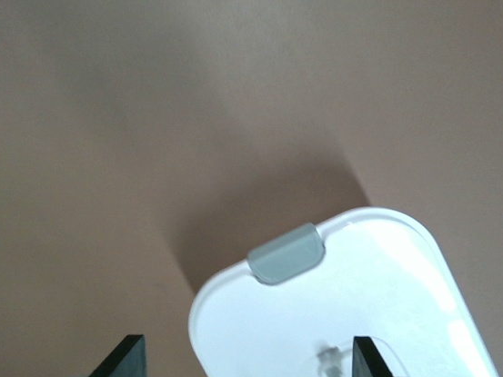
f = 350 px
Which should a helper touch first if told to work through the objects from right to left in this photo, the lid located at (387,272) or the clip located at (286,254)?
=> the lid
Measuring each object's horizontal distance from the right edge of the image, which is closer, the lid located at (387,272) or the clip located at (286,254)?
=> the lid
